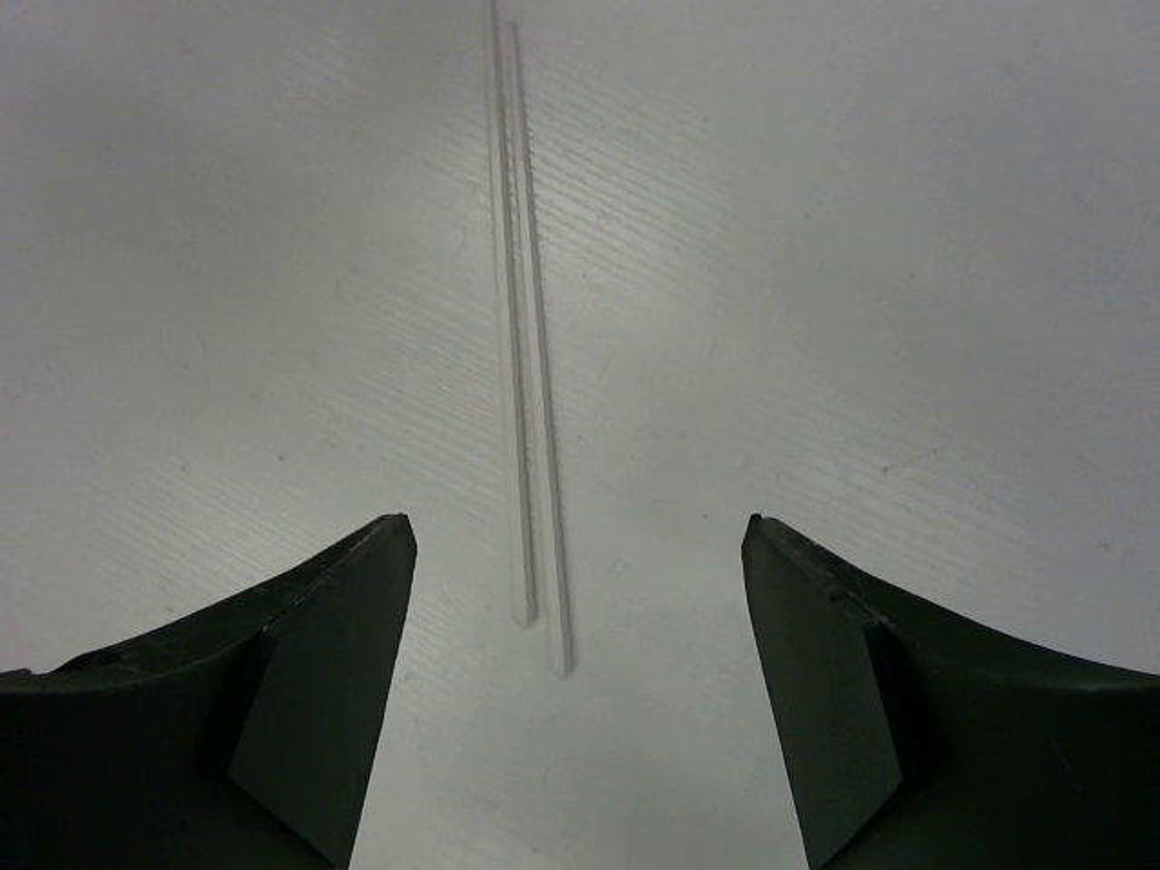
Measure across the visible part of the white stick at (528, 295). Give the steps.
Real size ≈ 22.3 cm
Opposite edges: (508, 52), (561, 676)
Size in the image = √((561 - 508)² + (676 - 52)²) = 626 px
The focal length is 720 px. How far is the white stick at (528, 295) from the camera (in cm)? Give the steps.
Depth = focal length · real size / size in the image = 720 · 22.3 / 626 = 25.6 cm
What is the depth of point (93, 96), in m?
0.270
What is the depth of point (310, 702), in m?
0.095
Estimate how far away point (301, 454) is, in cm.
26.1
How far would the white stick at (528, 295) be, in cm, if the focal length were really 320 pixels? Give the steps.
Depth = focal length · real size / size in the image = 320 · 22.3 / 626 = 11.4 cm
